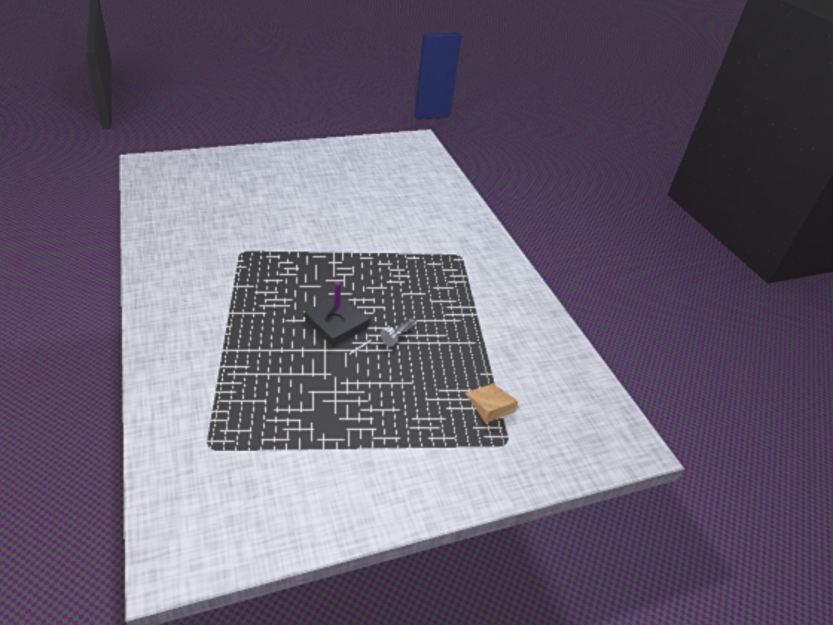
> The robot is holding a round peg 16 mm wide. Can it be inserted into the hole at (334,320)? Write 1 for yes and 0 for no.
1
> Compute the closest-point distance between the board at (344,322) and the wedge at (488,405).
about 184 mm
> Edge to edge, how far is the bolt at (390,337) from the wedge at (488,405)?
about 126 mm
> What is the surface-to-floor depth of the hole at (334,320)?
about 4 mm
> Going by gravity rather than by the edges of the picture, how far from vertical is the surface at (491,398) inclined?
about 66°
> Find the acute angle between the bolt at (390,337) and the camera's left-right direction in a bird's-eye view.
about 46°
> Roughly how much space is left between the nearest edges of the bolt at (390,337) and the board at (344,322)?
about 30 mm
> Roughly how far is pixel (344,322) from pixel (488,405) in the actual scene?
about 251 mm
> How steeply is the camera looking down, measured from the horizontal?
about 43°
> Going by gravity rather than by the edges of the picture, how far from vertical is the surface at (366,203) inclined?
about 90°
